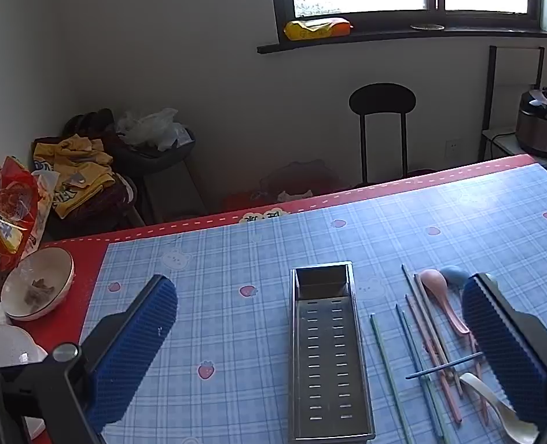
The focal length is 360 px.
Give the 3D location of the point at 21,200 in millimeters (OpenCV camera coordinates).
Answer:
(-572, -29, 658)

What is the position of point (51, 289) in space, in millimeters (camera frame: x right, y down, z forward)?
(-455, 148, 620)

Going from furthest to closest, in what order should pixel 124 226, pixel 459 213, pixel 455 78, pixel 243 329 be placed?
1. pixel 455 78
2. pixel 124 226
3. pixel 459 213
4. pixel 243 329

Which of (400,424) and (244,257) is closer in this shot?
(400,424)

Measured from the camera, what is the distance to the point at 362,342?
17.12 inches

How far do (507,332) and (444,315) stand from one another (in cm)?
45.9

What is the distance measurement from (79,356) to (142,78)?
4.454ft

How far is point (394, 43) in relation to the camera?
1.224m

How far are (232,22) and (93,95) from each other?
618mm

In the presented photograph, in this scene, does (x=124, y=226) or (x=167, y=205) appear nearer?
(x=124, y=226)

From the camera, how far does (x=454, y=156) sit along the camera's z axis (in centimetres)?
157.7

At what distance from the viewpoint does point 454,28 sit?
1208mm

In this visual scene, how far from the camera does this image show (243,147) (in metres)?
1.423

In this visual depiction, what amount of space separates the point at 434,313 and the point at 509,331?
460 mm

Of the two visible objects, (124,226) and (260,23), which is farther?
(260,23)

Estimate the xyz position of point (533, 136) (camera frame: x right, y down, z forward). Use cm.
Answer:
(109.9, -34.3, 119.3)

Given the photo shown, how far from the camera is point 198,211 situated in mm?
1513

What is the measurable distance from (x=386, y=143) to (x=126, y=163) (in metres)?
1.054

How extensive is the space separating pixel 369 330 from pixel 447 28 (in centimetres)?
132.9

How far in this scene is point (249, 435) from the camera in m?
0.397

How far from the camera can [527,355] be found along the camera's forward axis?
0.066 m

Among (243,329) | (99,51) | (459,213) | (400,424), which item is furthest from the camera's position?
(99,51)

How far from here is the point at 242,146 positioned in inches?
56.01
